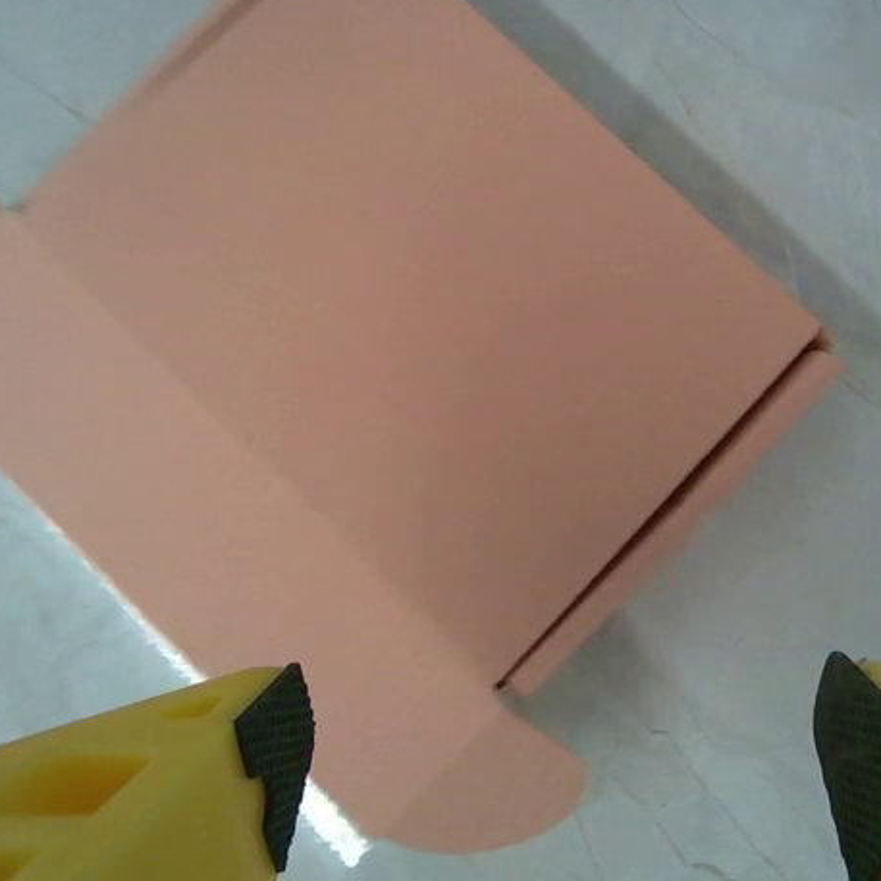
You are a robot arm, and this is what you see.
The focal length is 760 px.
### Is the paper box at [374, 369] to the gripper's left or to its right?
Left, as far as I can tell.

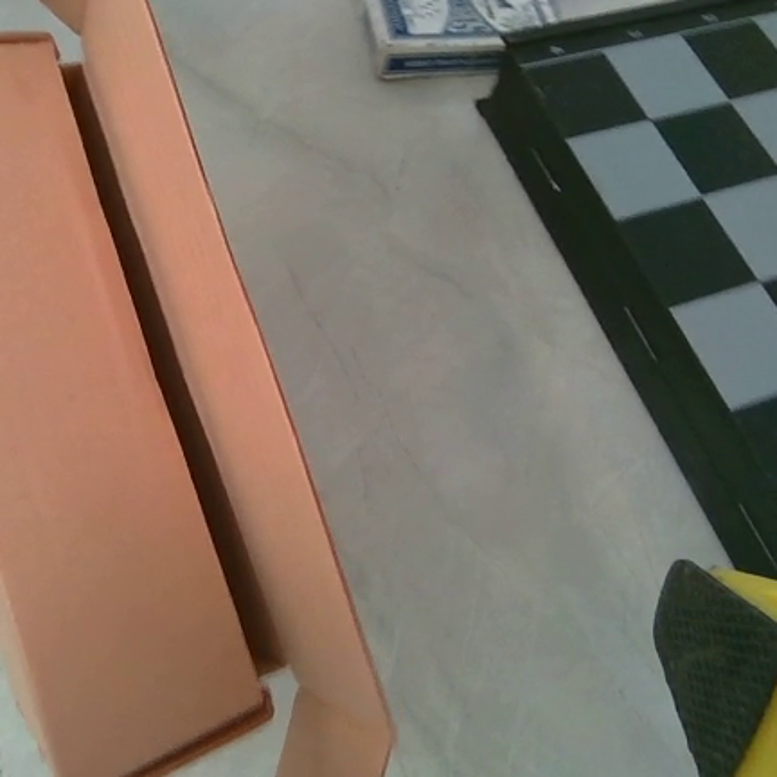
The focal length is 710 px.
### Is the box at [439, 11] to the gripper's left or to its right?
Right, as far as I can tell.

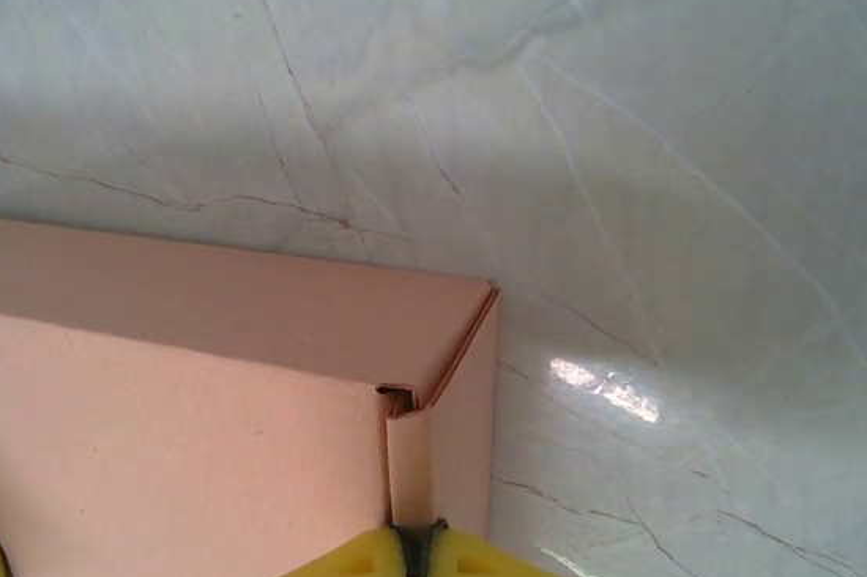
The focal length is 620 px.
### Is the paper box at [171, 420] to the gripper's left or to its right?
Left, as far as I can tell.

